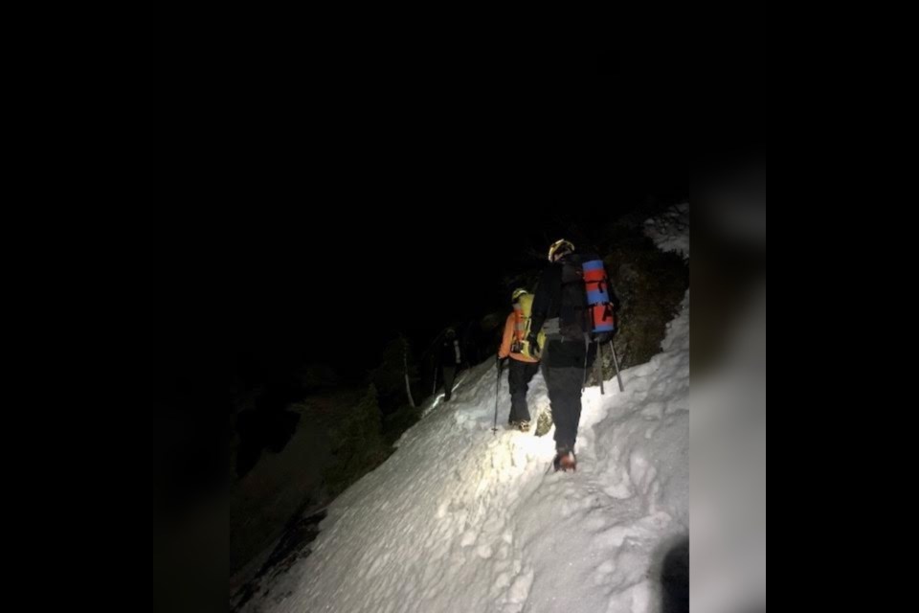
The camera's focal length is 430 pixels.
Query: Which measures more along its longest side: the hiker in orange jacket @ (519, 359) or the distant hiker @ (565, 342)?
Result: When the hiker in orange jacket @ (519, 359) is compared to the distant hiker @ (565, 342), the one with the greater longest dimension is the distant hiker.
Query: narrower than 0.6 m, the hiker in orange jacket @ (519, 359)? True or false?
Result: True.
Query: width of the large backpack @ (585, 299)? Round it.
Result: The large backpack @ (585, 299) has a width of 0.4 m.
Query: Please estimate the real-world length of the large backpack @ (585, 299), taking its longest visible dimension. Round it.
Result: The length of the large backpack @ (585, 299) is about 0.7 m.
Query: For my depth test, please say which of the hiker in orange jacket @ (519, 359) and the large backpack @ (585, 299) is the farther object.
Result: Between the hiker in orange jacket @ (519, 359) and the large backpack @ (585, 299), the object deeper in the scene is the hiker in orange jacket.
